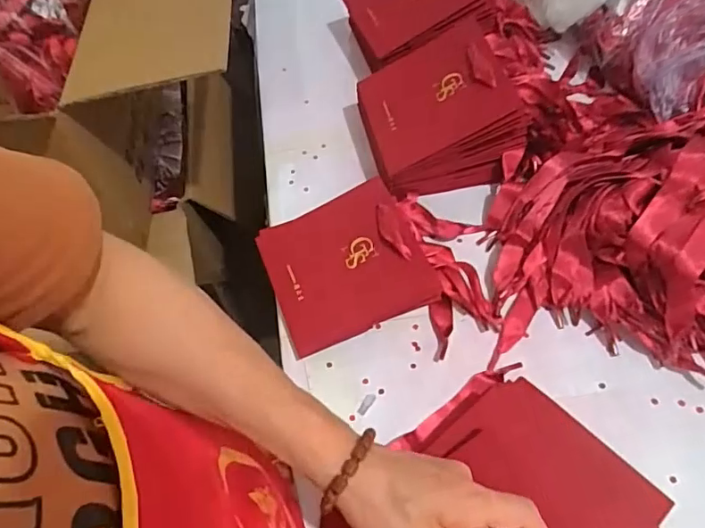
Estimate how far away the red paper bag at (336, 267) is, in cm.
51.0
